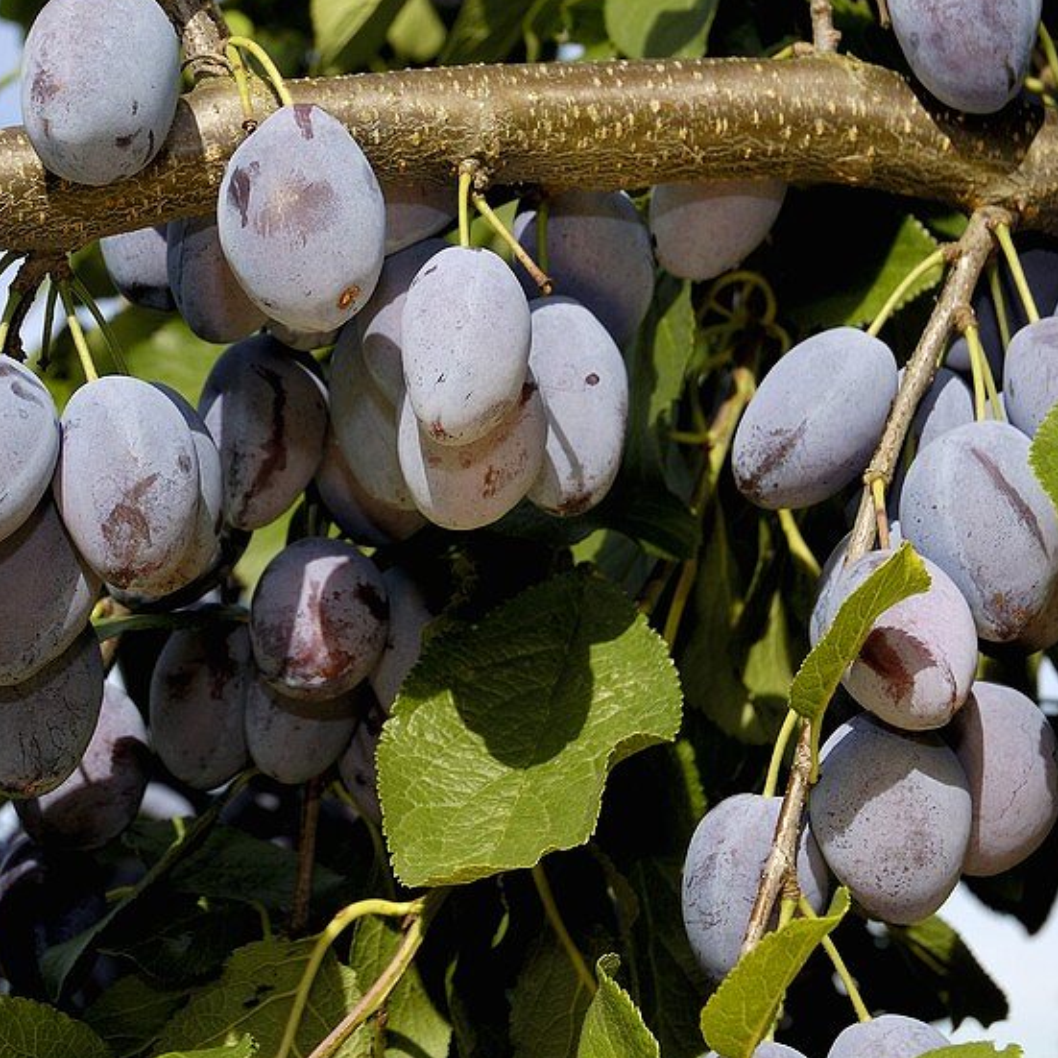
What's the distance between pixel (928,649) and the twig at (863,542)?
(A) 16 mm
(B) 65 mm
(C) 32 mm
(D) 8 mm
(C)
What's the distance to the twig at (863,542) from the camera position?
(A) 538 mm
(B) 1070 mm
(A)
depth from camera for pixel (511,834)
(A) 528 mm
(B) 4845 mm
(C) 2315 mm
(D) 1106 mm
(A)
